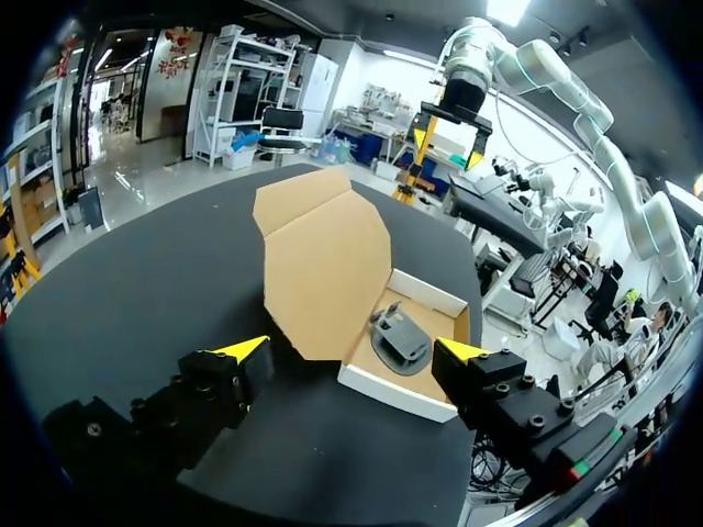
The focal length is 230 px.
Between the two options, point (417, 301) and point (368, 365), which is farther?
point (417, 301)

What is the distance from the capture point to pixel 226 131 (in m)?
2.360

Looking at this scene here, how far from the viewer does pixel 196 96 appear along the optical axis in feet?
6.643

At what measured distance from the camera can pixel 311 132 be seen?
3998 mm

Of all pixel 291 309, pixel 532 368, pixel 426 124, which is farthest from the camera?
pixel 532 368

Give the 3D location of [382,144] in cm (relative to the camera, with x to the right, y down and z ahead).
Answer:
(58.2, -225.1, 419.6)

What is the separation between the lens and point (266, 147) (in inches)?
54.11

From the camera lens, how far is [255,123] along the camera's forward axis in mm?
2732

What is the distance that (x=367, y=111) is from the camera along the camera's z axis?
4263 mm

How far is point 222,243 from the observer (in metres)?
0.347

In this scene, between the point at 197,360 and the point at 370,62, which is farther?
the point at 370,62

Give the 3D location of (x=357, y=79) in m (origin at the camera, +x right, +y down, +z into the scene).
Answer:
(0.090, -3.894, 3.979)

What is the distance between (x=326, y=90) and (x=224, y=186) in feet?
14.365

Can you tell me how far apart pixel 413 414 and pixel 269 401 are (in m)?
0.158

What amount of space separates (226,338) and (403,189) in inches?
52.15

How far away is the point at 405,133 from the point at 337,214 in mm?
4575

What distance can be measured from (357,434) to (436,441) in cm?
9.4

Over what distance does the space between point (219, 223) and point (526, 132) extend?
17.306 ft

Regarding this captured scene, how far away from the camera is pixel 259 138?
1.450 metres

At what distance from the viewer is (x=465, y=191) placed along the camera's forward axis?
1.447 m

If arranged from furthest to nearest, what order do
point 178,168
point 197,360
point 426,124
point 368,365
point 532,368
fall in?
point 178,168 → point 532,368 → point 426,124 → point 368,365 → point 197,360

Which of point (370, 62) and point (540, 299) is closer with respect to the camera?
point (540, 299)

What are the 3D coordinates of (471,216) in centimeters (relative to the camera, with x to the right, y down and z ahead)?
(68.6, -23.8, 121.0)
